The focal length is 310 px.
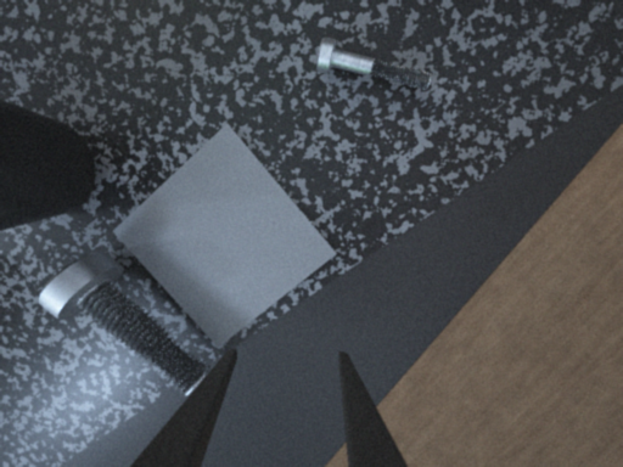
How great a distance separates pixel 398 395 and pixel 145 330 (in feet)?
3.688

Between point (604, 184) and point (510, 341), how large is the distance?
0.559m

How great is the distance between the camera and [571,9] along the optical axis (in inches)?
5.85

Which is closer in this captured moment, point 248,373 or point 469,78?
point 469,78

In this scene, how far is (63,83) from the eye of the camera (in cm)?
17.0

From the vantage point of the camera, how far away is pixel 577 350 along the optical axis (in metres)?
1.014

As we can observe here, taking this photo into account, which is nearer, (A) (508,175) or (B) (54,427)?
(A) (508,175)

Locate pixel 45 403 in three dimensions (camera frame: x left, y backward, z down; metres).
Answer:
(0.176, -0.204, 0.112)

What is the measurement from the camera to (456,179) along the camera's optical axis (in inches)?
6.49

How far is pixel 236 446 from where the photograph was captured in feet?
0.658

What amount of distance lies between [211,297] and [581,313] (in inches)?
49.24

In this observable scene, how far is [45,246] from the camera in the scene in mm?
186

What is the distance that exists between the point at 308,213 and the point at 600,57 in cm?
16.3

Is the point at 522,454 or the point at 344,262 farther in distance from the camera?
the point at 522,454

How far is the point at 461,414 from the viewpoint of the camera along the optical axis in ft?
3.534

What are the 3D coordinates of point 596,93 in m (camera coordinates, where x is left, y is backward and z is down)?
(-0.142, -0.154, -0.070)

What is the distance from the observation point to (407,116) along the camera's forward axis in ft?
0.529
